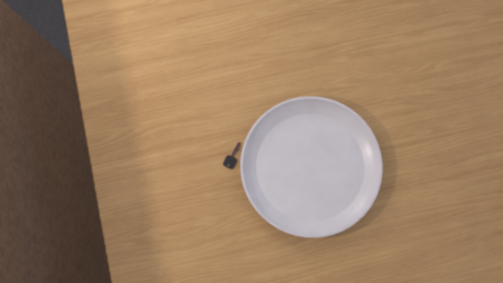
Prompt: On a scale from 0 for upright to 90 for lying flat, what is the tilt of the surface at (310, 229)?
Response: 54 degrees

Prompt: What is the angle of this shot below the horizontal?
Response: 80 degrees

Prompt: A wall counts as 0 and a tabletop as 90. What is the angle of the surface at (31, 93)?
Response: 0 degrees

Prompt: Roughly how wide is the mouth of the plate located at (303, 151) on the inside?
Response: 23.8 centimeters

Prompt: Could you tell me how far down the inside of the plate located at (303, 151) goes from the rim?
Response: 1.9 centimeters

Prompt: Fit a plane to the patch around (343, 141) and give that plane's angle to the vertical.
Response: 90 degrees

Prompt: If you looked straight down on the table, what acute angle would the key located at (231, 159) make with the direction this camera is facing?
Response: 28 degrees

